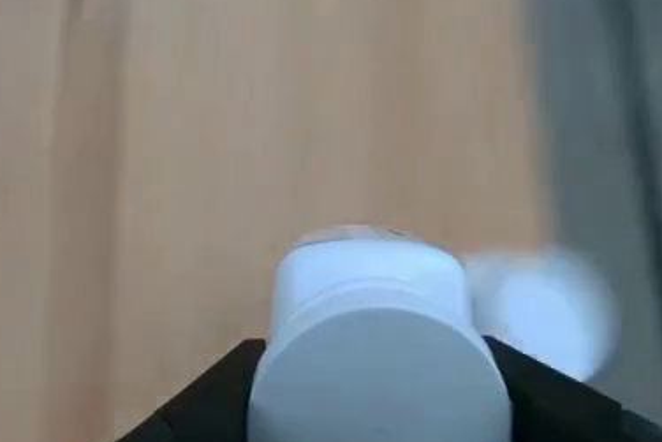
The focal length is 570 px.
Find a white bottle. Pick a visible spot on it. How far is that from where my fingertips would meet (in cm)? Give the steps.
Where the fingertips would meet: pixel (366, 374), depth ≈ 10.9 cm
White bottle: pixel (377, 398), depth ≈ 8.2 cm
Forward = object depth − fingertip depth = 8.2 − 10.9 = -2.7 cm
Right of the fingertips ≈ -0.1 cm
Down from the fingertips ≈ -0.1 cm
Total distance = √(forward² + right² + down²) = √((-2.7)² + (-0.1)² + (-0.1)²) = 2.7 cm
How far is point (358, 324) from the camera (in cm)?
8.1
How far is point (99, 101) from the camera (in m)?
0.374
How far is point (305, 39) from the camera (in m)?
0.256
